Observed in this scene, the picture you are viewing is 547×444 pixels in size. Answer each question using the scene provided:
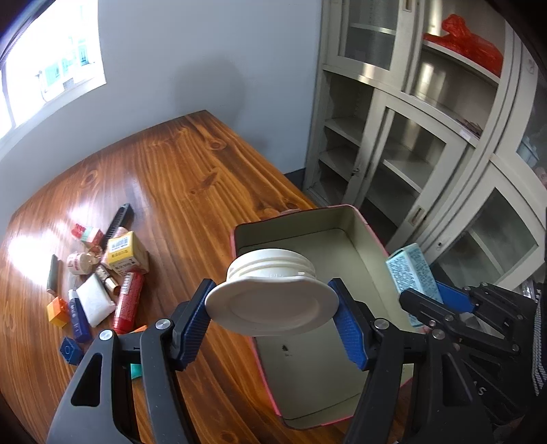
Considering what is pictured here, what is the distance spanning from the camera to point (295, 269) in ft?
0.303

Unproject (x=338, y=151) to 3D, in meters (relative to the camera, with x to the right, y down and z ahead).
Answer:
(0.458, -0.524, 1.306)

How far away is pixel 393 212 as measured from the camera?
951mm

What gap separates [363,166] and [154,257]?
0.953 meters

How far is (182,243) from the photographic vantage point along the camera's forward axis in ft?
0.999

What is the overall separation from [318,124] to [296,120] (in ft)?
0.482

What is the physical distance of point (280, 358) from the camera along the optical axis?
20.8 centimetres

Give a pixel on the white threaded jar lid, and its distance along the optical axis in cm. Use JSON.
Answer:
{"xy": [274, 301], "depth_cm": 9.2}

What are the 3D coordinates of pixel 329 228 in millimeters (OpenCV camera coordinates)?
(92, 0, 323)

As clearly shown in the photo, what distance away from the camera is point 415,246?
140mm

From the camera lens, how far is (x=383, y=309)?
0.243 meters

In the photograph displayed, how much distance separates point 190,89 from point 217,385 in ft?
2.866

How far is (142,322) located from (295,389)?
0.686 ft

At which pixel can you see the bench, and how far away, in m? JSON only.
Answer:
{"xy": [191, 178], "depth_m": 0.404}

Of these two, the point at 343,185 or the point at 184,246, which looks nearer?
the point at 184,246

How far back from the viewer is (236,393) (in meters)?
0.180

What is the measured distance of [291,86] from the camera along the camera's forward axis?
848mm

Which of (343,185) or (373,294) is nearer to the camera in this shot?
(373,294)

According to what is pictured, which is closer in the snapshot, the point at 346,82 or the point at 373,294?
the point at 373,294
